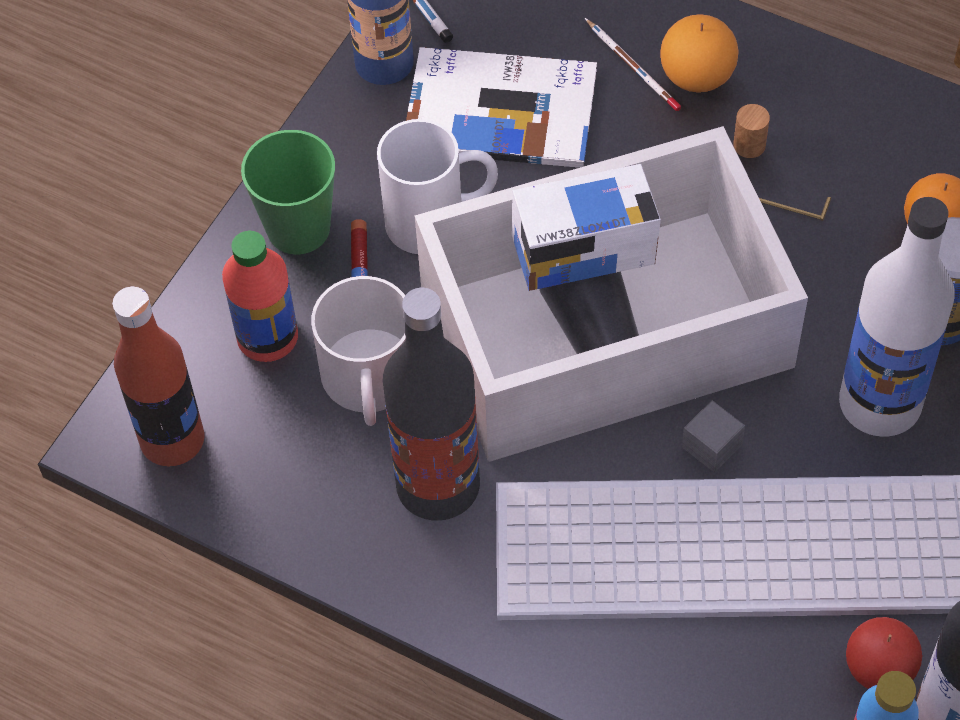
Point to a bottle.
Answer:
[259,299]

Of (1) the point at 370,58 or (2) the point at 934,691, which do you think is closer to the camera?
(2) the point at 934,691

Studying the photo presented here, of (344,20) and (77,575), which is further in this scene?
(344,20)

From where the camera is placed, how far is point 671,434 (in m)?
1.999

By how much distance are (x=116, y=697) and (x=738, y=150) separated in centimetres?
99.1

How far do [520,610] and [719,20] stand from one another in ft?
2.130

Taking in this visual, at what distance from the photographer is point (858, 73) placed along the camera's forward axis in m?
2.207

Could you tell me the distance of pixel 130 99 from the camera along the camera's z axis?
9.884ft

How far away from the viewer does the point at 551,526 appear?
1938 millimetres

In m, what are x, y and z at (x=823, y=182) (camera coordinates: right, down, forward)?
(0.335, -0.173, 2.139)

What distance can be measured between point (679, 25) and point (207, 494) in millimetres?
658

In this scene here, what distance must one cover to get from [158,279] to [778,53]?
0.983 metres

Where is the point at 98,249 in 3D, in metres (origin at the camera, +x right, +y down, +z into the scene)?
(-0.502, -0.145, 2.885)

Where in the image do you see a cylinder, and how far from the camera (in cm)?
(751, 130), 211.9 cm

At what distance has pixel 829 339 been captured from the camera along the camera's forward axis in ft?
6.714

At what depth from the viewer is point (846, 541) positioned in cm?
192.3

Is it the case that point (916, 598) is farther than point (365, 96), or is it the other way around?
point (365, 96)

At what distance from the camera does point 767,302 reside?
1928mm

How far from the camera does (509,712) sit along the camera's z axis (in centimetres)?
253.5
